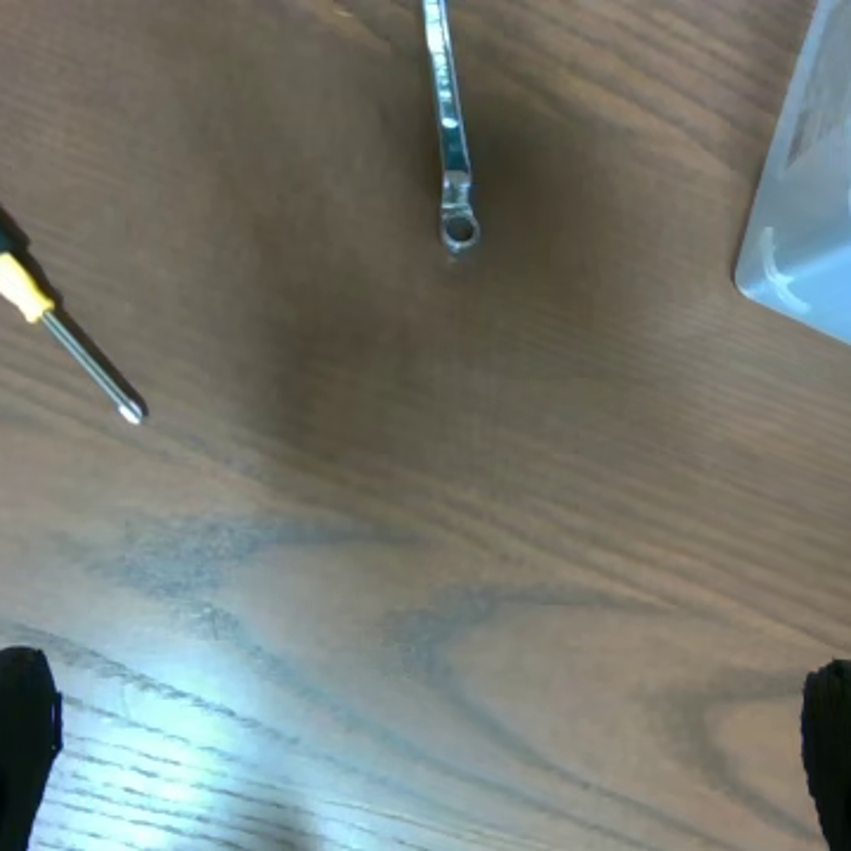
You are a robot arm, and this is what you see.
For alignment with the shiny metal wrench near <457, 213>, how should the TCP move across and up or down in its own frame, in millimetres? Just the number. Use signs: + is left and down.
(-10, -15)

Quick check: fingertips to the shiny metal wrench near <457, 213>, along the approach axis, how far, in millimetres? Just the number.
233

